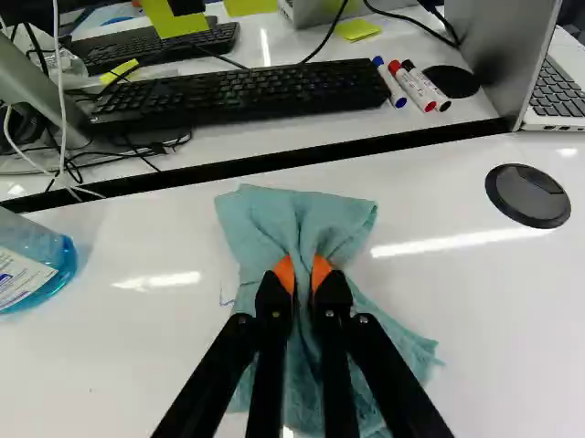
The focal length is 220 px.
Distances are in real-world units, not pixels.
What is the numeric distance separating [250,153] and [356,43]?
0.330 meters

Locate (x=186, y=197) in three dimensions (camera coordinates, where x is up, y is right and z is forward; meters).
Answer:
(0.038, -0.144, 0.274)

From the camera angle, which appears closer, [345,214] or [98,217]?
[345,214]

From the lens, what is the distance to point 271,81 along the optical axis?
0.326 metres

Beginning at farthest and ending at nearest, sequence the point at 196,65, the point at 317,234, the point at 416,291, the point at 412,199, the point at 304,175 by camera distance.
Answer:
the point at 196,65 → the point at 304,175 → the point at 412,199 → the point at 416,291 → the point at 317,234

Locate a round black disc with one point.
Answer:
(527,195)

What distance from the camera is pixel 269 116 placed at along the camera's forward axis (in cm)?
32.0

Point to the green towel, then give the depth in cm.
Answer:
[297, 224], 17.1 cm

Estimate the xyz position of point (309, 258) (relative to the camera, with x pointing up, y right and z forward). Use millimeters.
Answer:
(-22, 6, 154)

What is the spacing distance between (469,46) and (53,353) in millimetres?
665

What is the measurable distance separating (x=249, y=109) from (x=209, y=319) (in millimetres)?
271

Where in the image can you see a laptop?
(498, 55)

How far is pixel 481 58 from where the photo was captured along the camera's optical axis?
12.31 inches

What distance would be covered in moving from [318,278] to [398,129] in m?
0.261

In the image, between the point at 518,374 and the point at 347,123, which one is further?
the point at 347,123

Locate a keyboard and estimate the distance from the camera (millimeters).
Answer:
(242, 94), 307 millimeters

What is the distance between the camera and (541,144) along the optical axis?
0.275 m

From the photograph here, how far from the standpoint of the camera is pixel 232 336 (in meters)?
0.114

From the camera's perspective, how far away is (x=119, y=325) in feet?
0.678

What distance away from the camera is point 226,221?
193 mm

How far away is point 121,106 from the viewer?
1.020 feet
